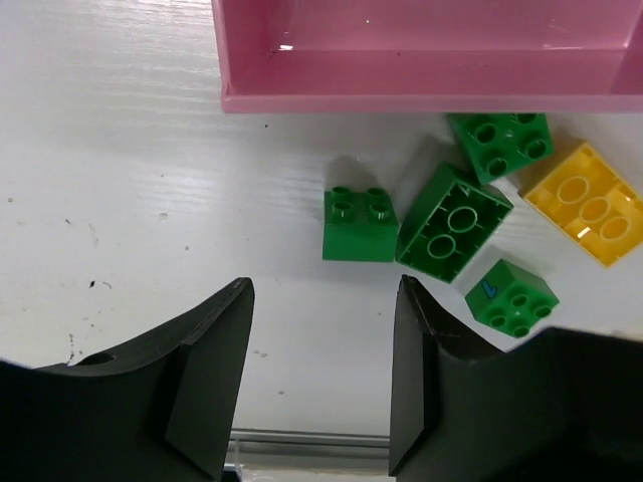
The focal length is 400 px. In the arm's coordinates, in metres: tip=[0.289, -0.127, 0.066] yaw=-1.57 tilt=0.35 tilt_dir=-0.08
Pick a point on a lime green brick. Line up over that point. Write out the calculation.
Lime green brick: at (509, 300)
Spot straight below the gripper: (307, 221)
Offset right in the image ≈ 0.102 m
Offset up in the image ≈ -0.035 m
Image right, in the arm's axes = (cos(yaw), sin(yaw)) = (cos(-1.57), sin(-1.57)) = (0.001, -1.000)
Image up, in the arm's axes = (-sin(yaw), cos(yaw)) = (1.000, 0.001)
Move = offset right × image right + offset up × image up = 0.102 × (0.001, -1.000) + (-0.035) × (1.000, 0.001) = (-0.035, -0.102) m
Target = tip + move = (0.289, -0.127) + (-0.035, -0.102) = (0.254, -0.229) m
Distance to move = √((-0.035)² + (-0.102)²) = 0.108 m
Lined up before the move (within 0.02 m)? 0.108 ≥ 0.02, so no
